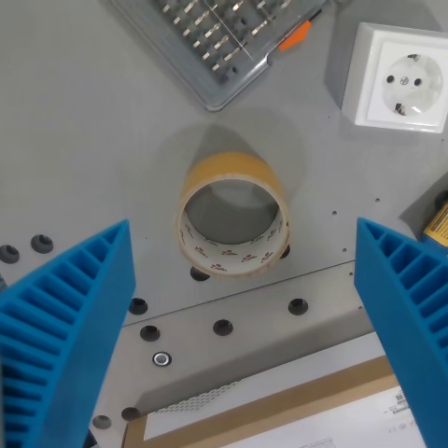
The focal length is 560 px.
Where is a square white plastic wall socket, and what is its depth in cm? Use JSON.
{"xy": [403, 70], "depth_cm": 38.2}
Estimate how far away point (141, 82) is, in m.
0.413
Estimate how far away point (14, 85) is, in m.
0.411
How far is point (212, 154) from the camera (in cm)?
43.9
